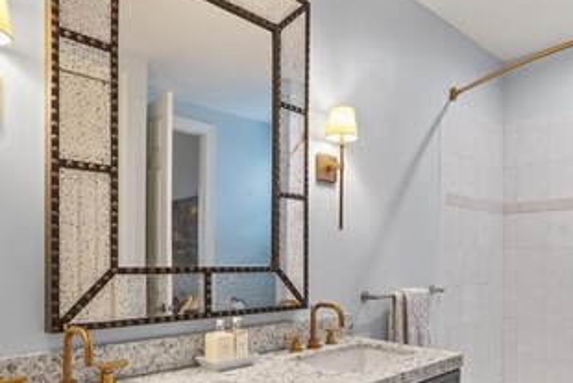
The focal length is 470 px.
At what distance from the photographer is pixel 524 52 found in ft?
10.9

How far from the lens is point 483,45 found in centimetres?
324

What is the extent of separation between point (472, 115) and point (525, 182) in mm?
638

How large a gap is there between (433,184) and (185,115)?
1.58m

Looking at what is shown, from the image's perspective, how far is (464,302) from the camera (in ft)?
9.29

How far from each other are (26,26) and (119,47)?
241mm

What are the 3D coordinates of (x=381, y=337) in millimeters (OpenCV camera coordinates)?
(490, 746, 2287)

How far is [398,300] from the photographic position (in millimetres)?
2240

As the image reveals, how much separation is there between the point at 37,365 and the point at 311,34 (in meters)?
1.65

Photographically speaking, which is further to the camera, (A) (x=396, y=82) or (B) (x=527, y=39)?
(B) (x=527, y=39)

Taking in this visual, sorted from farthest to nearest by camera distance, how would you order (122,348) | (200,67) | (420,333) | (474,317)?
(474,317), (420,333), (200,67), (122,348)

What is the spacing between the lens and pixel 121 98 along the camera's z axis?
1541mm

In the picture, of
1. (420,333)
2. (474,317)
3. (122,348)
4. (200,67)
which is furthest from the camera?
(474,317)

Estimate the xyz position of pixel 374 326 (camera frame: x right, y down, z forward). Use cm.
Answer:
(45, 68, 227)

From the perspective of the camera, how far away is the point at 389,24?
2.58 metres

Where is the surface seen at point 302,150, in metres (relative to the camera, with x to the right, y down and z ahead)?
(0.08, -0.16, 2.04)

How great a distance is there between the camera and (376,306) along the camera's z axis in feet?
7.52

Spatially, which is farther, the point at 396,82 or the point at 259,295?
the point at 396,82

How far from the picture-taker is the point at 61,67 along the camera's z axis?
4.71 feet

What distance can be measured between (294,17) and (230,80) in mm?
466

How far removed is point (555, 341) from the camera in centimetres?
289

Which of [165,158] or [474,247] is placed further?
[474,247]

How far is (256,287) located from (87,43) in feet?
3.14
